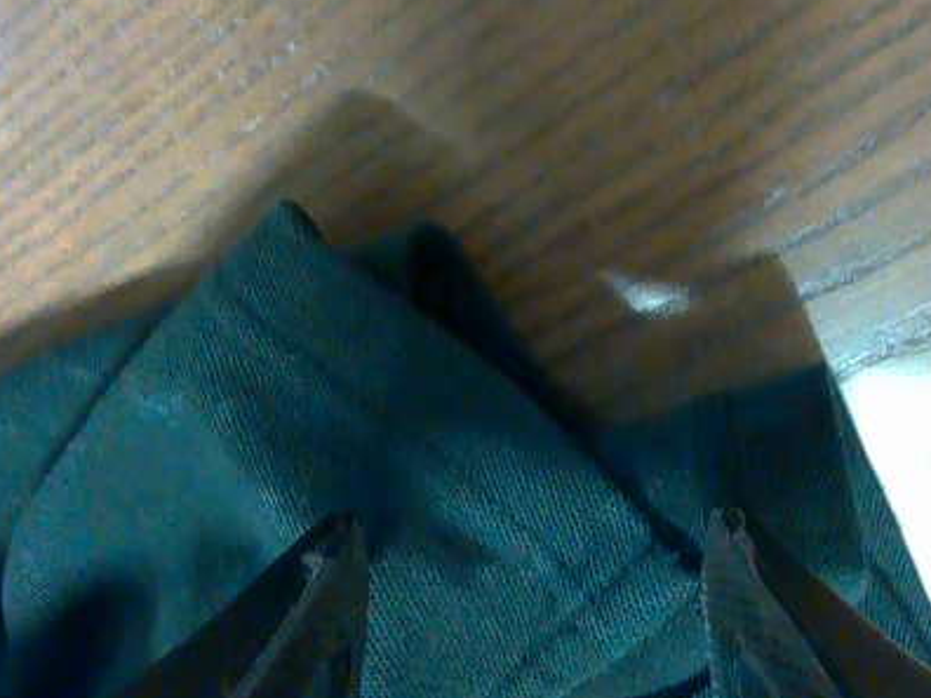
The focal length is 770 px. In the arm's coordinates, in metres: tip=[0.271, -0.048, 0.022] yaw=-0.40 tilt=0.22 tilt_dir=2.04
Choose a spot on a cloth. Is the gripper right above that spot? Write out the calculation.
Cloth: at (29, 541)
Going straight down, the gripper lands at: (554, 482)
Offset right in the picture ≈ -0.101 m
Offset up in the picture ≈ -0.028 m
Picture right, in the arm's axes = (cos(yaw), sin(yaw)) = (cos(-0.40), sin(-0.40)) = (0.921, -0.389)
Picture up, in the arm's axes = (-sin(yaw), cos(yaw)) = (0.389, 0.921)
Move = offset right × picture right + offset up × picture up = -0.101 × (0.921, -0.389) + (-0.028) × (0.389, 0.921) = (-0.104, 0.014) m
New position = tip + move = (0.271, -0.048) + (-0.104, 0.014) = (0.167, -0.034) m
Length of the move = √((-0.104)² + 0.014²) = 0.105 m
Lined up (within 0.02 m)? 0.105 ≥ 0.02, so no
